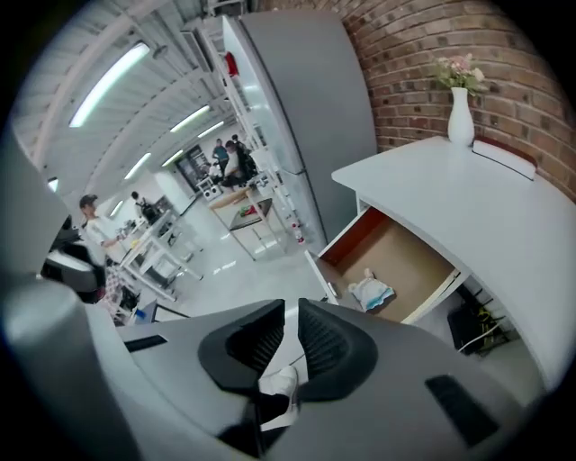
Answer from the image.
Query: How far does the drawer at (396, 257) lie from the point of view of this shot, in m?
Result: About 0.363 metres.
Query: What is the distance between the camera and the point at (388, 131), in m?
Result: About 0.638 metres.
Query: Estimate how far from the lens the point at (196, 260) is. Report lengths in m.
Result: About 1.973 metres.
